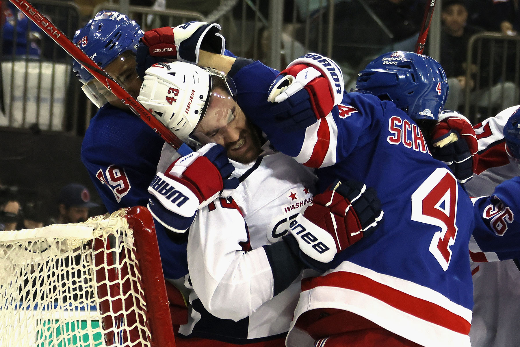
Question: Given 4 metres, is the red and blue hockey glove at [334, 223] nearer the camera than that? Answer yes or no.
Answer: Yes

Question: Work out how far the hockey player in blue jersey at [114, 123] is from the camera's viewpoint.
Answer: 2.82 metres

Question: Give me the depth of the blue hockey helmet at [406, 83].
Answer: 2.63 metres

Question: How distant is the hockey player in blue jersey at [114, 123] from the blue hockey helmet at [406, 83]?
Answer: 1.00 metres

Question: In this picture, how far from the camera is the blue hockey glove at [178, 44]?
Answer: 2.48 metres

